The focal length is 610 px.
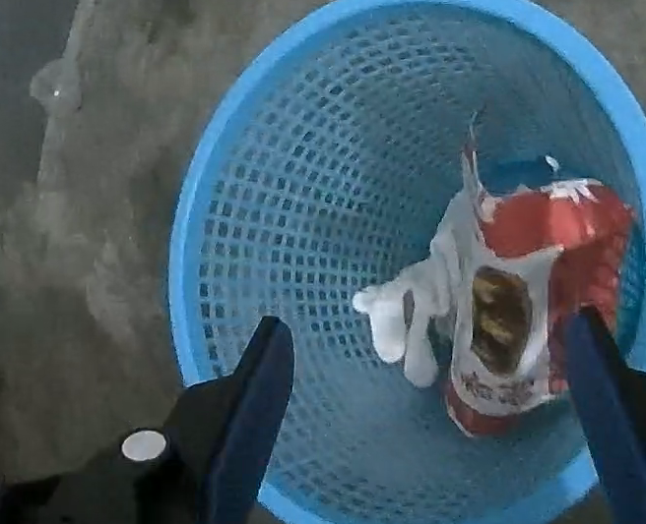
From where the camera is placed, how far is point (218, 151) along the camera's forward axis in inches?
12.26

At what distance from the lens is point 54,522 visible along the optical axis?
0.241ft

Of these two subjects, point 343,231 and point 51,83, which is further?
point 51,83

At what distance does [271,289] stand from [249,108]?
106mm

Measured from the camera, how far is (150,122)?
2.387 ft

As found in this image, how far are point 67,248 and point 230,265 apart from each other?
59.3 centimetres

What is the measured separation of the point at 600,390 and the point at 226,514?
6.3 cm

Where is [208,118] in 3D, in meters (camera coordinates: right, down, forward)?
(-0.130, -0.155, 0.653)

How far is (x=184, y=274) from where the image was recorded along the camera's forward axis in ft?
1.046

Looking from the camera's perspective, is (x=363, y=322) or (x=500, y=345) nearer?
(x=500, y=345)

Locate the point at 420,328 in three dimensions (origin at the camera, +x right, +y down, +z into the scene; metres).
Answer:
(0.062, 0.043, 0.383)

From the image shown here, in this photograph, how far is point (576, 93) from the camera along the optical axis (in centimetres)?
21.2

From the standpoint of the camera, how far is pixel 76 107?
0.870 meters

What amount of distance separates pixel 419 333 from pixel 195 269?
14.9 cm

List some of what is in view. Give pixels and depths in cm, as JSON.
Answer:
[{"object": "white crumpled tissue", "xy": [413, 308], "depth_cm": 38.6}]

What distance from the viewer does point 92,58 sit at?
0.860 m

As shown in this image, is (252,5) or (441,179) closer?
(441,179)

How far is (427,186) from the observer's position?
386 millimetres
